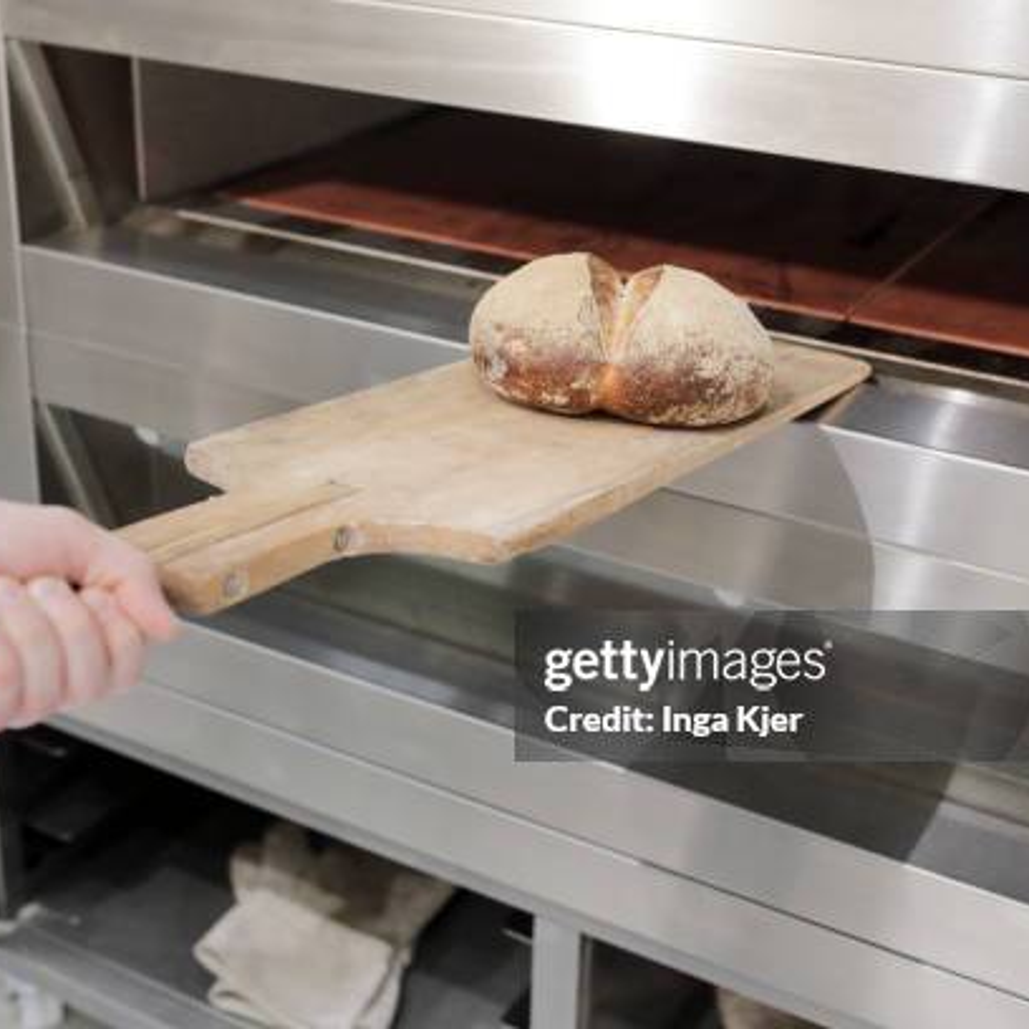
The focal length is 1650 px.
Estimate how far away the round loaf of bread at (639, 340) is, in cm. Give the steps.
Opposite edges: (468, 321), (775, 359)
Real size ~ 15.2 cm
Size in the image = sqrt((775 - 468)**2 + (359 - 321)**2) = 309 px
Distance = focal length * real size / size in the image = 1650 * 15.2 / 309 = 81.2 cm
